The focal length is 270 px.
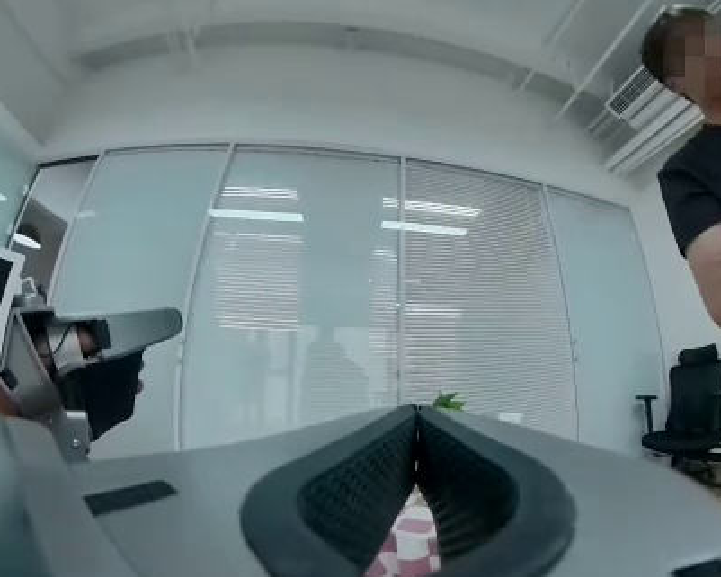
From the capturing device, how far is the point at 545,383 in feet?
4.155

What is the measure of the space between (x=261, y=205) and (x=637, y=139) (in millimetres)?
2872

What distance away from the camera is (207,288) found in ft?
4.465

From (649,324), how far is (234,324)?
9.333ft

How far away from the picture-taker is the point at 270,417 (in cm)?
122.3

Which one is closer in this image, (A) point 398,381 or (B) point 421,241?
(A) point 398,381

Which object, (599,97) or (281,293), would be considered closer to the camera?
(281,293)

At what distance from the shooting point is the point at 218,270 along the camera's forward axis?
1.387 metres

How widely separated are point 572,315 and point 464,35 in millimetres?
2174

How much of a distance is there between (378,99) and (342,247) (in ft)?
3.930

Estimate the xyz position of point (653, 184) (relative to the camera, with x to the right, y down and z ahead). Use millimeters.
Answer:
(2646, -987, 1490)

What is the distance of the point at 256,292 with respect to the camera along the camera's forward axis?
1.369m

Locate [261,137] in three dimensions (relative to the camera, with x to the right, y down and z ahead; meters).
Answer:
(-0.663, -0.941, 1.610)

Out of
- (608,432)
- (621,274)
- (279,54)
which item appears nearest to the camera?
(608,432)

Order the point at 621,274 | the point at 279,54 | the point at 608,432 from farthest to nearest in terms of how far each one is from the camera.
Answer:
the point at 279,54 → the point at 621,274 → the point at 608,432

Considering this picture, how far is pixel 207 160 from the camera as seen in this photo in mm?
1549

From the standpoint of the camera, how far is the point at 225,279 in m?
1.378

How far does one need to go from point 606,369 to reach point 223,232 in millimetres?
2483

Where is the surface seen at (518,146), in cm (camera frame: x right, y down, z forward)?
(117.9, -111.9, 170.4)

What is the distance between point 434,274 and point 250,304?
955mm

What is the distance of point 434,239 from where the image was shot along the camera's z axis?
148.0 cm

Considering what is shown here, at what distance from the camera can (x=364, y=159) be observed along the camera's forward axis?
5.278 feet

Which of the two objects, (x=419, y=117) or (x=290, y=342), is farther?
(x=419, y=117)
